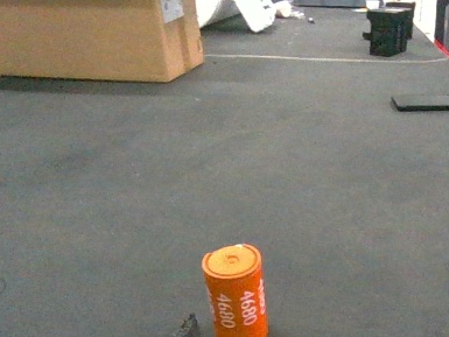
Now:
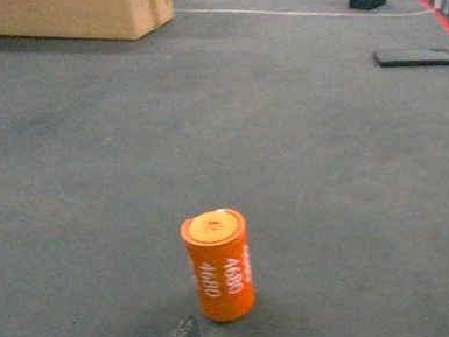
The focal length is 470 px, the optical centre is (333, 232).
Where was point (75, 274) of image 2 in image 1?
[99, 302]
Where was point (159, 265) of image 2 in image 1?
[178, 296]
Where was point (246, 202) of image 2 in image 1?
[264, 238]
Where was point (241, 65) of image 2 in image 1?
[265, 108]
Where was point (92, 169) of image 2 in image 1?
[121, 203]
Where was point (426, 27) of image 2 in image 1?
[444, 73]
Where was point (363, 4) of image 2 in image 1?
[383, 51]
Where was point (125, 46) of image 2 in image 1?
[157, 88]
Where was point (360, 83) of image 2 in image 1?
[378, 126]
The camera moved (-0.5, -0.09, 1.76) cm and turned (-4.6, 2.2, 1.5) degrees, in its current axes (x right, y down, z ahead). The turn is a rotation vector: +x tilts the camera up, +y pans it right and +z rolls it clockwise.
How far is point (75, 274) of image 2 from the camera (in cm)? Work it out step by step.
Same point in image 1: (99, 302)
Lens distortion: small
With the camera's turn undone = (99, 302) rotated by (4.6, -2.2, -1.5) degrees = (80, 271)
Parallax in x = 80 - 75 = 5 px, too small to triangulate
Depth by eye: about 41.2 cm
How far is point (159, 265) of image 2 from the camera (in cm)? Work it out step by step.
Same point in image 1: (178, 296)
Lens distortion: small
With the camera's turn undone = (178, 296) rotated by (4.6, -2.2, -1.5) degrees = (160, 263)
Parallax in y = 263 - 265 = -2 px, too small to triangulate
Depth by eye: about 42.4 cm
